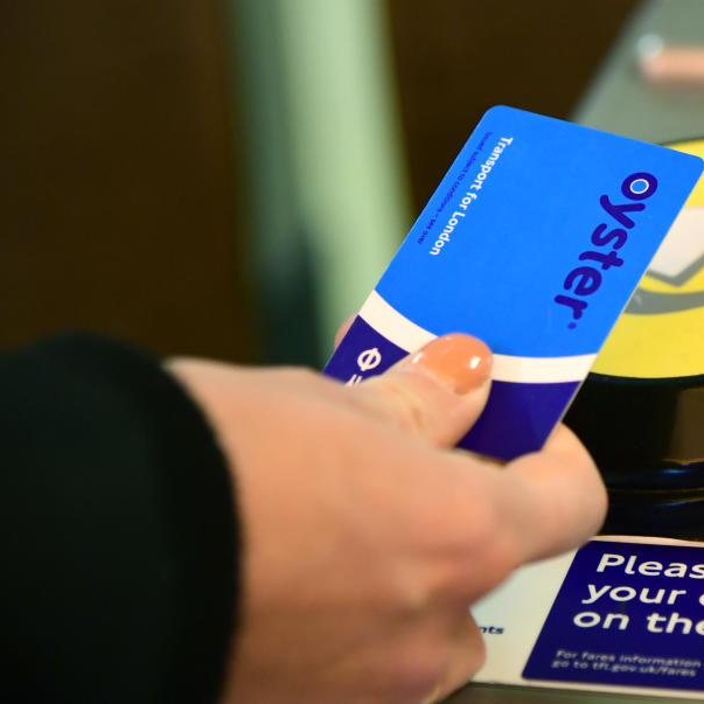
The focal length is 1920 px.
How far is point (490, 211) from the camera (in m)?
0.447
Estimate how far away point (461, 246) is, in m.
0.442
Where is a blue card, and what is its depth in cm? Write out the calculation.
Position in the image: (524, 264)
Edge pixels: (353, 383), (629, 141)
Size in the image = sqrt((629 - 353)**2 + (383 - 141)**2) = 367 px
Actual size ~ 8.4 cm
Distance = focal length * actual size / size in the image = 1920 * 8.4 / 367 = 43.9 cm
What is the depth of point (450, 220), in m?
0.448
